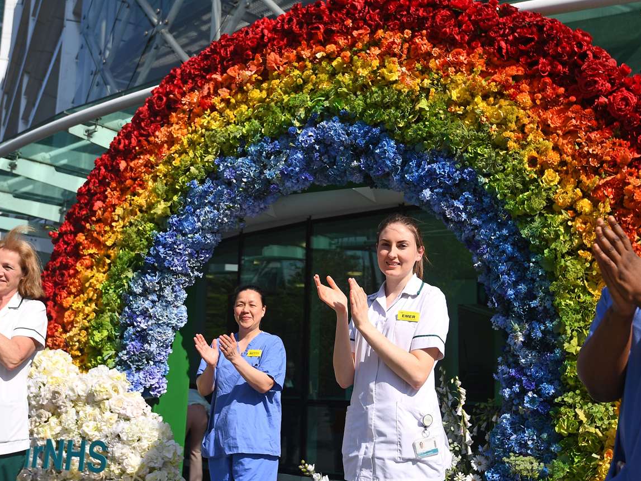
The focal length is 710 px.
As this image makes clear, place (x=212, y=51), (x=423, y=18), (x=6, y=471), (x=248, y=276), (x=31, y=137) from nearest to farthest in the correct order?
1. (x=6, y=471)
2. (x=423, y=18)
3. (x=212, y=51)
4. (x=31, y=137)
5. (x=248, y=276)

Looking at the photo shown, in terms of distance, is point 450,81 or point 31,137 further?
point 31,137

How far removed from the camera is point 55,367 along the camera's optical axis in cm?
502

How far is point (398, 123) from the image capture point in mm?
4435

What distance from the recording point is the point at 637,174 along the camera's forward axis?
3.85 metres

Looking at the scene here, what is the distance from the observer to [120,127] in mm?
8471

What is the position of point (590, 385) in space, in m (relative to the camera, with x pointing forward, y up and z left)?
(1.94, -0.40, -0.75)

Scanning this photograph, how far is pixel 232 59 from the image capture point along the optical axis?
5.36m

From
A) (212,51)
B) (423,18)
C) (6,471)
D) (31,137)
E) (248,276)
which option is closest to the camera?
(6,471)

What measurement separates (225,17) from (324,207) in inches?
119

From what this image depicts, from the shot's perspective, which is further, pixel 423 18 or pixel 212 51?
pixel 212 51

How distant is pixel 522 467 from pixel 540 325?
77 centimetres

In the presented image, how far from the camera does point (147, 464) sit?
4659 mm

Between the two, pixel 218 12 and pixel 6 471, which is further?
pixel 218 12

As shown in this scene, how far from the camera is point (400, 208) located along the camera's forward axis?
885cm

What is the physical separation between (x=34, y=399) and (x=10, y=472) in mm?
1332

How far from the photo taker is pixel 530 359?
390 cm

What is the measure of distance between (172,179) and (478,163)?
233cm

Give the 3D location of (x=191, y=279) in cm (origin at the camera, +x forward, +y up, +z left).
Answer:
(545, -30, 97)

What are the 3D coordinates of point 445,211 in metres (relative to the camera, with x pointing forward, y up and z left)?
(4.29, 0.17, -0.75)

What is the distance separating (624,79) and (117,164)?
372 cm

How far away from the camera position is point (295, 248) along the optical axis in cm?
1012

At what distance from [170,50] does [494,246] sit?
319 inches
